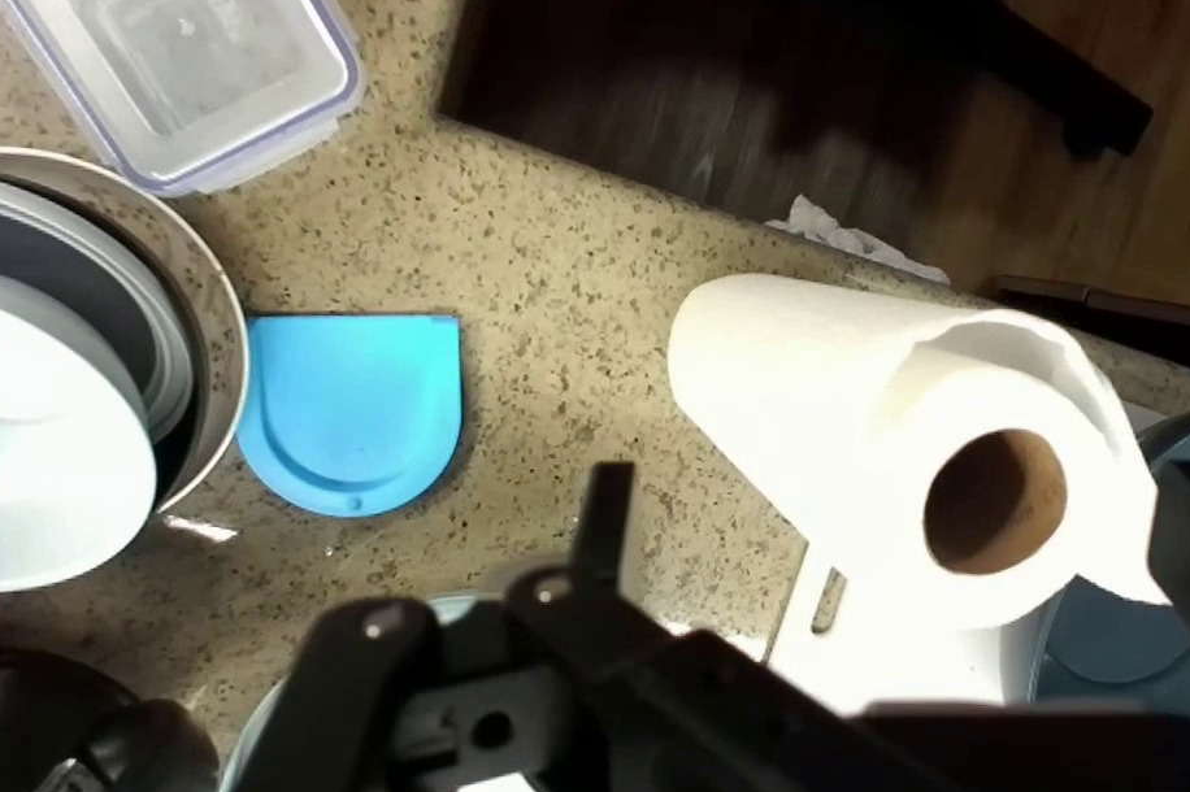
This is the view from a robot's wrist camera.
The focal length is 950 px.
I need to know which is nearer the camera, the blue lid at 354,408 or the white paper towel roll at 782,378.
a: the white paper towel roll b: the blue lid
a: the white paper towel roll
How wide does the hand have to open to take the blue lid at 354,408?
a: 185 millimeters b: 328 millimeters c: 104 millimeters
c: 104 millimeters
